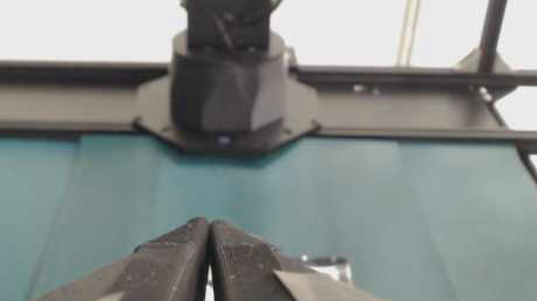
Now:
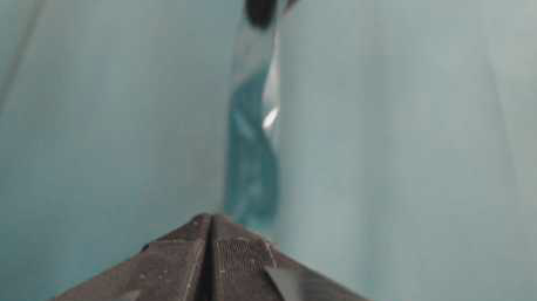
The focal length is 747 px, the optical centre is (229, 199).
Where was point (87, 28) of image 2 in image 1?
[81, 264]
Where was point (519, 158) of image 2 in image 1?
out of view
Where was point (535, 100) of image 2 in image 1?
[479, 271]
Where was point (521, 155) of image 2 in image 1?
out of view
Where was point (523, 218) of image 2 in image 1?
out of view
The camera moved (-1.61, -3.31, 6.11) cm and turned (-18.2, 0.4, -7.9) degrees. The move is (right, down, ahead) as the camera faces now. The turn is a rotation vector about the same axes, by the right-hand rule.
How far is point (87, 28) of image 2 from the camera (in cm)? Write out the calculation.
In image 1: (81, 264)
Lens distortion: small
Corrected for the turn = (81, 264) rotated by (18.2, -0.4, 7.9) degrees = (80, 2)
Parallax in y = 2 - 28 = -26 px
Pixels from centre = 2 - 199 = -197 px
Depth = (focal length × move down - pixels from centre × move ahead) / parallax = (747 × (-3.31) - (-197) × 6.11) / (-26) = (-2472.57 - (-1203.67)) / (-26) = -1268.9 / (-26) = 48.8 cm
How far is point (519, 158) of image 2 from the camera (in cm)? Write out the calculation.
In image 1: out of view, so can't triangulate
Depth ≈ 47.0 cm
